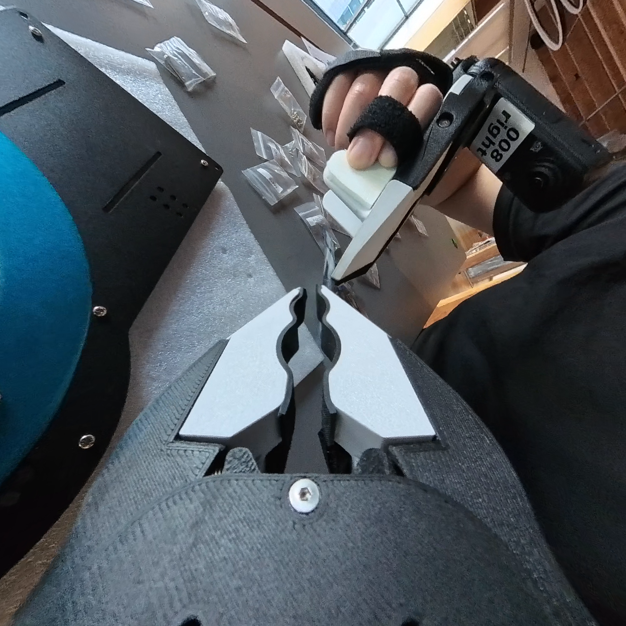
Input: Checking: how far is the point at 312,425 from my camera right now?
Output: 7.7 inches
Input: Checking: how far is the point at 477,110 from my camera right now?
Output: 6.0 inches
Input: Checking: how far is the point at 281,415 from my camera right now?
Output: 2.8 inches
Input: Checking: how far is the point at 622,308 from my camera right now?
Output: 8.4 inches
Input: Checking: how far is the point at 208,457 from my camera right now?
Output: 2.4 inches
Input: Checking: how far is the point at 428,50 from my camera right now?
Output: 194.3 inches
Input: distance from camera to the point at 99,32?
Output: 7.6 inches
